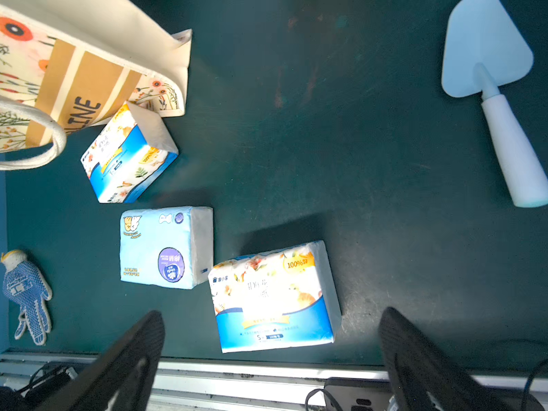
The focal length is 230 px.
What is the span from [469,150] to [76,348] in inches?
28.91

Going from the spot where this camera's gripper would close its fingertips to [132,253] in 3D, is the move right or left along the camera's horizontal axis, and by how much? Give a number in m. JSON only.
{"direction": "left", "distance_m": 0.209}

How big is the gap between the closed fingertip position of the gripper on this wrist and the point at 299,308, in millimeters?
149

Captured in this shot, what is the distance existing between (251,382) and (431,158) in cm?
35.5

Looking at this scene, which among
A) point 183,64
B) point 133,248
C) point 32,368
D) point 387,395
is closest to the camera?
point 387,395

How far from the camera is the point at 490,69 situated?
0.773ft

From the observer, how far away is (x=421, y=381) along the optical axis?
2.99 inches

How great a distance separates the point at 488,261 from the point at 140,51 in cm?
49.9

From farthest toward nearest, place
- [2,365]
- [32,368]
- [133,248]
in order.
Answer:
[2,365]
[32,368]
[133,248]

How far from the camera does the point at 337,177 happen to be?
0.295 metres

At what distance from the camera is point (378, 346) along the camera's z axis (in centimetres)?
27.9

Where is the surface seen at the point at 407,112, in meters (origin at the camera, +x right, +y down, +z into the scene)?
(0.154, -0.101, 0.268)

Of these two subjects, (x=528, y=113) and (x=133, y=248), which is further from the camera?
(x=133, y=248)

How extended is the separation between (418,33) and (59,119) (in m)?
0.489

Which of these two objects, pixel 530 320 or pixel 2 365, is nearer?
pixel 530 320

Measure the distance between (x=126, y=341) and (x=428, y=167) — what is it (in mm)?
299

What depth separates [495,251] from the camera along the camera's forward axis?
0.792 feet

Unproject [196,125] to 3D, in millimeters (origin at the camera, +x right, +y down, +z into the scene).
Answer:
(-130, -125, 373)

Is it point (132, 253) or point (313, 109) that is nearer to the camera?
point (313, 109)

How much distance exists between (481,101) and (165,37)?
1.409 feet

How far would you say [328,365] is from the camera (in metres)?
0.301

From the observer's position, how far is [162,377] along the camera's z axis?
1.277ft

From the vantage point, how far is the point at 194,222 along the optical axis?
0.315 m

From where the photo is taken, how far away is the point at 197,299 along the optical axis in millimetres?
370

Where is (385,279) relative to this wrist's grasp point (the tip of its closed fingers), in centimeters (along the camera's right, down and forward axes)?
(13.2, 3.3, 17.8)

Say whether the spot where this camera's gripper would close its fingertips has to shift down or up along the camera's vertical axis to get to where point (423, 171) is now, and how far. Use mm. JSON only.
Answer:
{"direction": "up", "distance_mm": 82}

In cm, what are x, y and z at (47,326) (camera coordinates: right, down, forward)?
(-49.8, 24.8, 49.9)
